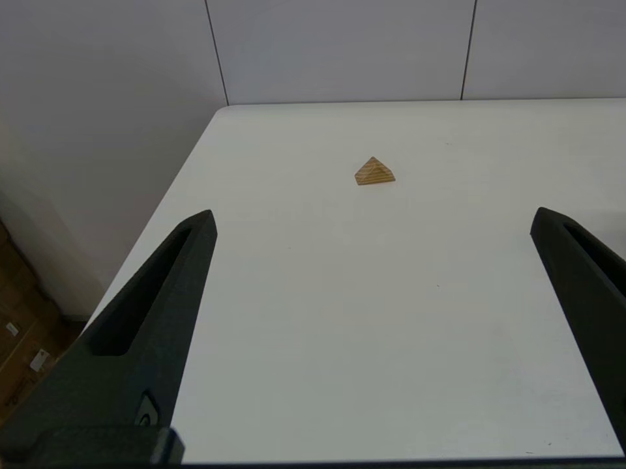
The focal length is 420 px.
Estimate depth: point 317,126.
Approximately 65.5 centimeters
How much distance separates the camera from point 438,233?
Approximately 43.9 centimeters
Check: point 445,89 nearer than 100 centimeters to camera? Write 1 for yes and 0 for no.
1
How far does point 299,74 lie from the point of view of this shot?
Approximately 70.4 centimeters
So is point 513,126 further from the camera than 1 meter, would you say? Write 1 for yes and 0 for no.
0
